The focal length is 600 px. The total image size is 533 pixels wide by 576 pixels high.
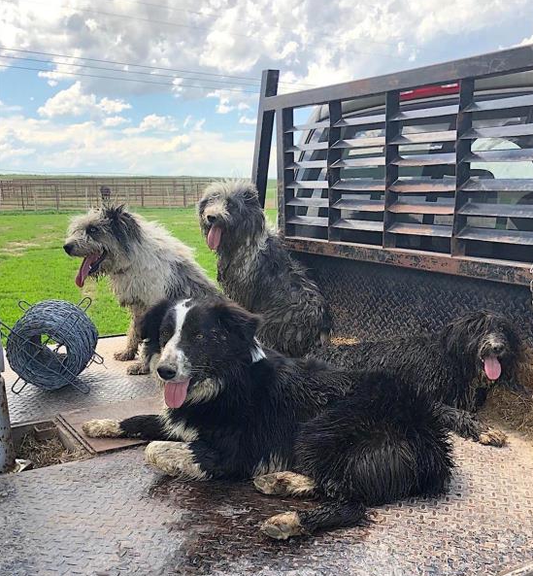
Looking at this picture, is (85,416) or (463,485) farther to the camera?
(85,416)

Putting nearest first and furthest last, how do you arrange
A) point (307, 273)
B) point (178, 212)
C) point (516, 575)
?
point (516, 575) → point (307, 273) → point (178, 212)

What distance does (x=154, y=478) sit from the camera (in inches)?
108

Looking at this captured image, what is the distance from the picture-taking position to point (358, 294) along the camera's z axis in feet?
14.0

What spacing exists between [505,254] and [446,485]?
1.47m

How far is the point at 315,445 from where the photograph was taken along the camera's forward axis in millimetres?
2707

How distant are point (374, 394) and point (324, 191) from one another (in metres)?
1.93

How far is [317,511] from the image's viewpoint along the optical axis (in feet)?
7.55

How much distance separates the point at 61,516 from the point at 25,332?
2.18 m

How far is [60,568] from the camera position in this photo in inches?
76.7

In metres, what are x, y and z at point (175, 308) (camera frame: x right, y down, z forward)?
(-0.47, 0.10, 3.06)

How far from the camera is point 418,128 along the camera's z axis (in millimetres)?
3856

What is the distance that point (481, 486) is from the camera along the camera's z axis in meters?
2.59

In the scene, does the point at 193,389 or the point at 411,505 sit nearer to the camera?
the point at 411,505

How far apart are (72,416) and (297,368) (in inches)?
56.8

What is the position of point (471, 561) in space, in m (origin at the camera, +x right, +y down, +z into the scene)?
(0.67, 0.90, 1.97)

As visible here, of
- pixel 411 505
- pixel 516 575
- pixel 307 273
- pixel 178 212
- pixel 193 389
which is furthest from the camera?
pixel 178 212

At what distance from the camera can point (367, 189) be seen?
3870 mm

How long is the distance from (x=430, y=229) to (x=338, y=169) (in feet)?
2.92

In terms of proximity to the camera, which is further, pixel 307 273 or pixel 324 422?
pixel 307 273

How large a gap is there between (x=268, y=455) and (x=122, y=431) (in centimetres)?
91

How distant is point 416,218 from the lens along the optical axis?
12.9 ft

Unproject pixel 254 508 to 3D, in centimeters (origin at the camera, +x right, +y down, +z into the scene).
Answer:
(-5, 90, 245)
